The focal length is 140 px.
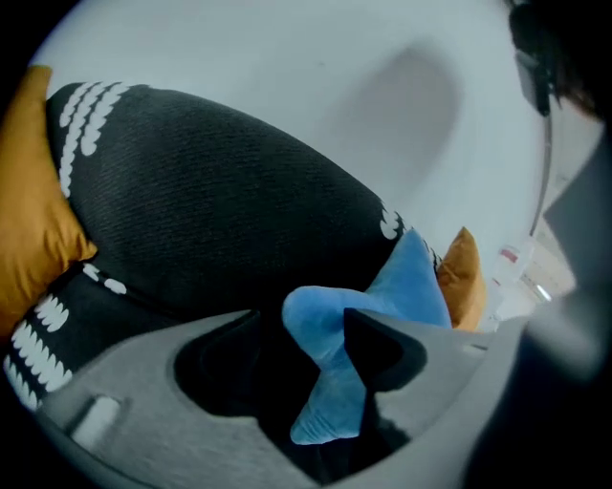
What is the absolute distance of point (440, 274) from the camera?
0.292 meters
